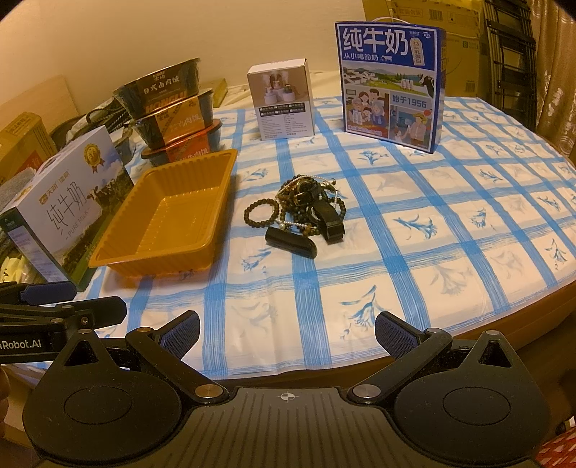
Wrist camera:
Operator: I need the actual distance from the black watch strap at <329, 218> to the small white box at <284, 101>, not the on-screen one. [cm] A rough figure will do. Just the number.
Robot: 37
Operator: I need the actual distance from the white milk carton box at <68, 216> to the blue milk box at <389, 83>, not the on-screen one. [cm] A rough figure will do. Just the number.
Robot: 67
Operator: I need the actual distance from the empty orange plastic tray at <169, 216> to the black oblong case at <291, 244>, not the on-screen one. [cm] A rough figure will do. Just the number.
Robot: 27
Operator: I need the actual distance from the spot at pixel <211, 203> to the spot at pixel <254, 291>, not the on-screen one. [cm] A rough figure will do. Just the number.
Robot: 23
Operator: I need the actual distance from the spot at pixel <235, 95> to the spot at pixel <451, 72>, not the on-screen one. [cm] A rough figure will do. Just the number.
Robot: 92
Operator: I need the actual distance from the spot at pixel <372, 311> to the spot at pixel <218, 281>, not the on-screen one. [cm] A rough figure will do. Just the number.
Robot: 20
